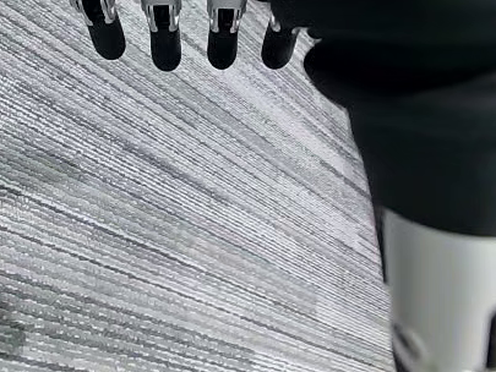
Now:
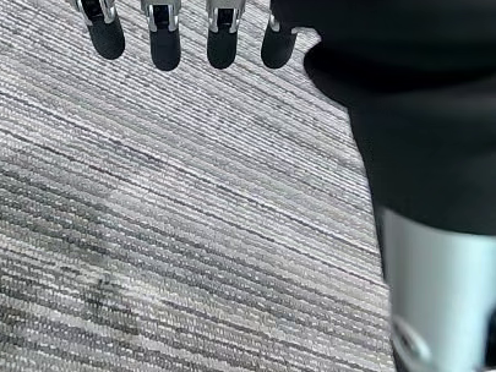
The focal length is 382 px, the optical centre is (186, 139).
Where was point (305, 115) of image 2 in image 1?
[94, 93]
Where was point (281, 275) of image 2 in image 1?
[4, 270]
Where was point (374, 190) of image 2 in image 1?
on the gripper
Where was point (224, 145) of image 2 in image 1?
out of view
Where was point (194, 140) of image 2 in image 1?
out of view
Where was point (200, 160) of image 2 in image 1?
out of view
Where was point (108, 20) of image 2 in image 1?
on the gripper
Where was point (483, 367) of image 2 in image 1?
on the gripper
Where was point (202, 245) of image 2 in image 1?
out of view
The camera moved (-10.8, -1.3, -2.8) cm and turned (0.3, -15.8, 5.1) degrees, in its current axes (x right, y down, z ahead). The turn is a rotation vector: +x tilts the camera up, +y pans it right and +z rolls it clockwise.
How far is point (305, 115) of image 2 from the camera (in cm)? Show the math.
Match in image 1: (94, 93)
Lens distortion: small
Without the rotation = (94, 93) rotated by (-0.3, 15.8, -5.1) degrees = (197, 100)
Shift in x = 197 − 305 = -108 px
Pixels from centre = 197 − 186 = 11 px
Depth = (focal length × move right − pixels from centre × move ahead) ÷ shift = (382 × (-10.8) − 11 × (-2.8)) ÷ (-108) = (-4125.6 − (-30.8)) ÷ (-108) = -4094.8 ÷ (-108) = 37.9 cm
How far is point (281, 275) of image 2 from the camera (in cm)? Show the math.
Match in image 1: (4, 270)
Lens distortion: small
Without the rotation = (4, 270) rotated by (-0.3, 15.8, -5.1) degrees = (132, 272)
Shift in x = 132 − 281 = -149 px
Pixels from centre = 132 − 186 = -54 px
Depth = (focal length × move right − pixels from centre × move ahead) ÷ shift = (382 × (-10.8) − (-54) × (-2.8)) ÷ (-149) = (-4125.6 − 151.2) ÷ (-149) = -4276.8 ÷ (-149) = 28.7 cm
